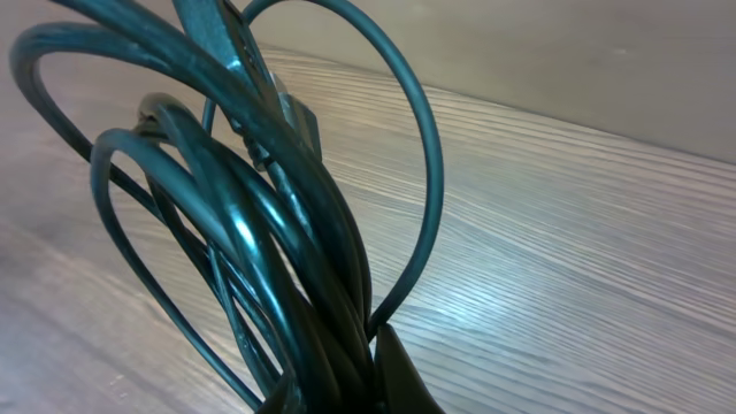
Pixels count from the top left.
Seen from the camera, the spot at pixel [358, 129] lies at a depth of 18.5 in.
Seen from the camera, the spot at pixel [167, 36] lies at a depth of 2.7 in.
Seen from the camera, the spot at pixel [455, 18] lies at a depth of 14.5 in.
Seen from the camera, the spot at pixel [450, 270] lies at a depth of 15.4 in.
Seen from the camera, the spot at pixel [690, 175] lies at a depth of 15.1 in.
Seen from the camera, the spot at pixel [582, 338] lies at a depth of 13.7 in.
